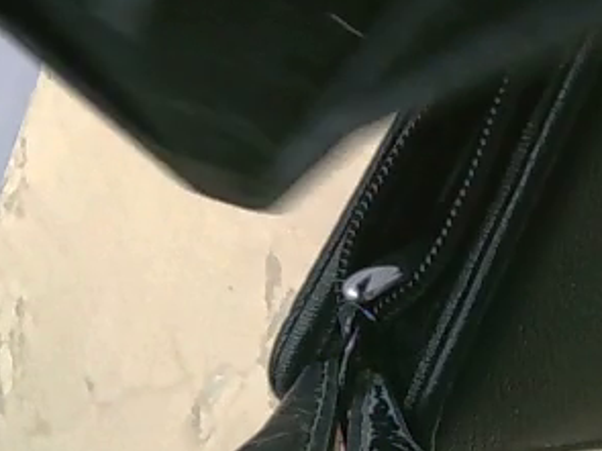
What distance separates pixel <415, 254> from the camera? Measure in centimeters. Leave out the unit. 12.7
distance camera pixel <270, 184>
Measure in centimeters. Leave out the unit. 9.0
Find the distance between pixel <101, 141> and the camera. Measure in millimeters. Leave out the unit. 636
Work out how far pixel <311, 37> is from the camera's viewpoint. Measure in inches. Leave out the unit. 2.7
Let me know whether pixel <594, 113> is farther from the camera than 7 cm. yep
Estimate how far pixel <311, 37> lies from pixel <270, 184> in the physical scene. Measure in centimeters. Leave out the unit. 2.5
